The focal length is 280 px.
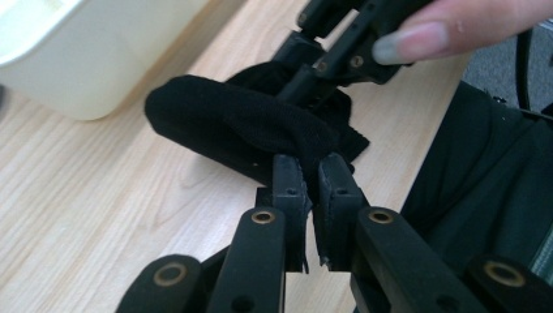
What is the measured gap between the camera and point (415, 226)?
0.272m

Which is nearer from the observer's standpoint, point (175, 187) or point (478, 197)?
point (175, 187)

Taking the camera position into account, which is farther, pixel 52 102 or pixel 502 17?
pixel 52 102

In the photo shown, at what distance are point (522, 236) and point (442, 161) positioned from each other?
85 millimetres

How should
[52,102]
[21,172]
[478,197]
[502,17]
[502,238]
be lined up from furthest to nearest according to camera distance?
[478,197], [502,238], [21,172], [52,102], [502,17]

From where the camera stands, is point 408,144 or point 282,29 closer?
point 408,144

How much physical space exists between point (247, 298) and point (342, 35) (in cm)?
12.3

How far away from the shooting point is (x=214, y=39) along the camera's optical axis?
8.45 inches

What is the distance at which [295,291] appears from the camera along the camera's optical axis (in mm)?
166

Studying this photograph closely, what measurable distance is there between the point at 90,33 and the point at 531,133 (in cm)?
36.6

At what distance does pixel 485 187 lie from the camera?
25.5 centimetres

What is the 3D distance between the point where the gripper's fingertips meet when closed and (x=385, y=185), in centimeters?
9.5

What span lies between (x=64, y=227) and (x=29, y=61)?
103 mm

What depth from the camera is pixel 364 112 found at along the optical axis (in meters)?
0.198

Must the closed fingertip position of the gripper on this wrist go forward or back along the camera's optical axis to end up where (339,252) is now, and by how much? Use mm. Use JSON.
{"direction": "back", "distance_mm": 39}

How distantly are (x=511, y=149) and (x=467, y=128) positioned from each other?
42 millimetres

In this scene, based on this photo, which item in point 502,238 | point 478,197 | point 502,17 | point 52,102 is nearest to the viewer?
point 502,17

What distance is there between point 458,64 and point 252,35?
0.157 m

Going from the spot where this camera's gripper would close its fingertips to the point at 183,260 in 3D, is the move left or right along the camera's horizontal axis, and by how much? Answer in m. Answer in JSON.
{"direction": "left", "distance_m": 0.029}

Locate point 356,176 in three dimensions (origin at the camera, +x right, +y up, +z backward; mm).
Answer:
(54, -14, -185)

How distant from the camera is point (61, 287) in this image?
16.7 cm

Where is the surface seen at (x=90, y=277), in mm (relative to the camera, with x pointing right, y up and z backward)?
(-111, -73, -169)

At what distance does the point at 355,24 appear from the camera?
0.426 feet

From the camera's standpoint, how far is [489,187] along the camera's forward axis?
254mm

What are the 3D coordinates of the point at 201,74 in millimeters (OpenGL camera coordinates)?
(-54, 59, -206)

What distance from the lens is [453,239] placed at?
0.250 m

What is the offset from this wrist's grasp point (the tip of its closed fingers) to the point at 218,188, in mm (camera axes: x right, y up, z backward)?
(-48, -14, -71)
